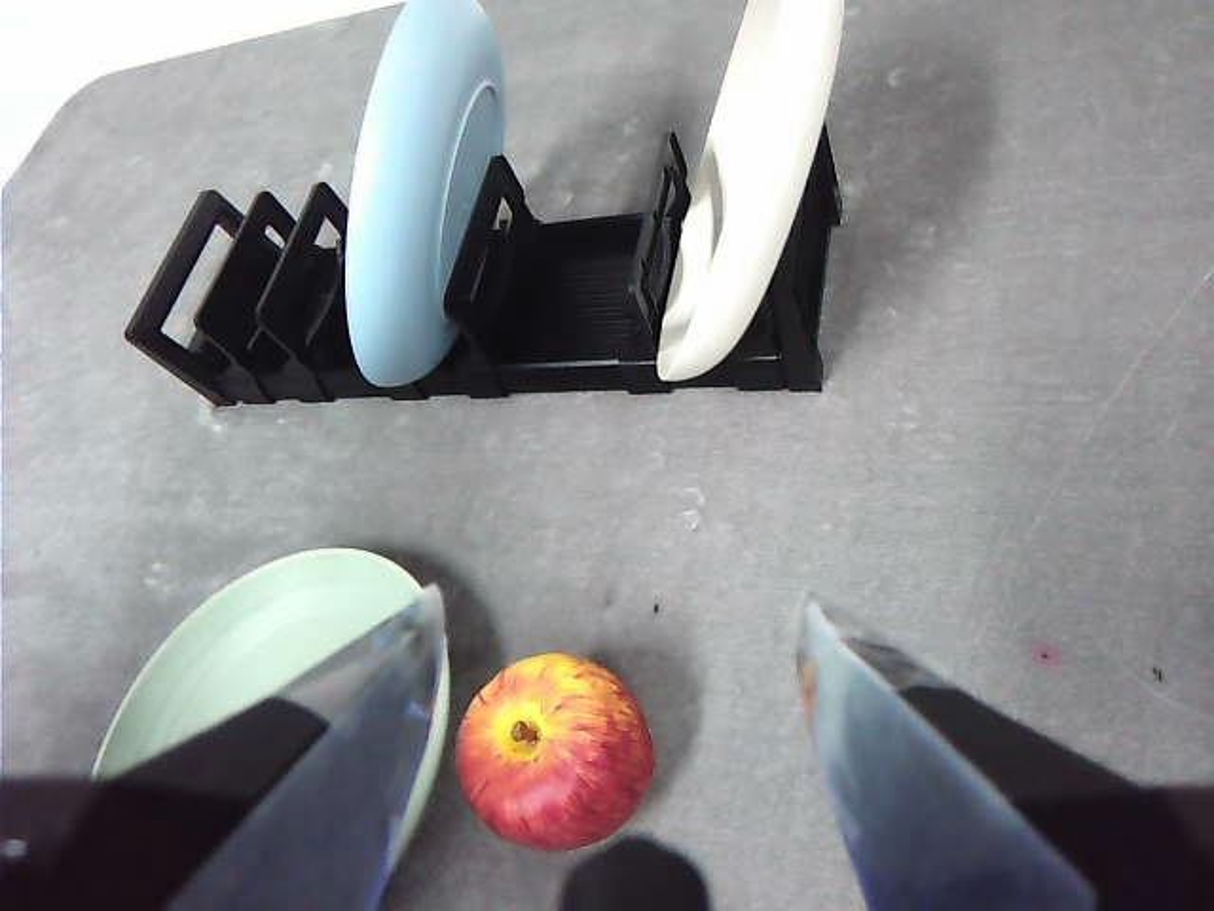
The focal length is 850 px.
**Question:** Let me know whether the apple exceeds 20 cm in width.
**Answer:** no

**Question:** Using depth, how far is the light blue plate at column 425, row 181 from the green plate at column 239, row 655 in centimeters? No need to be exact. Number only.
**Answer:** 27

